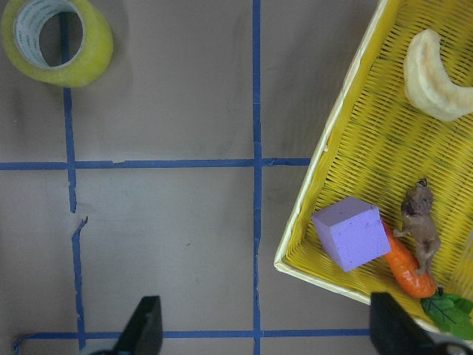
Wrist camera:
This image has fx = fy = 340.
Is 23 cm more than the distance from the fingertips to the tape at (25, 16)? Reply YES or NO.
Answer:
NO.
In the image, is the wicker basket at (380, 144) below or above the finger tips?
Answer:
The wicker basket at (380, 144) appears above the finger tips in the image.
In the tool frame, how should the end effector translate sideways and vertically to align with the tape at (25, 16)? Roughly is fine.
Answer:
The alignment correction needed for the tape at (25, 16) in the gripper frame is 10 in left and 9 in up.
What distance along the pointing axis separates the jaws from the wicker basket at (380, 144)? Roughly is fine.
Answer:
11 in along the approach axis.
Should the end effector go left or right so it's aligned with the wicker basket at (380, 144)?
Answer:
My answer: right.
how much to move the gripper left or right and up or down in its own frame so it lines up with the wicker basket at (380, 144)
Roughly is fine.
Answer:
It's 7 in right and 3 in up in the gripper's frame.
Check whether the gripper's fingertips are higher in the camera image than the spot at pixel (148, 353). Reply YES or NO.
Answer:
YES.
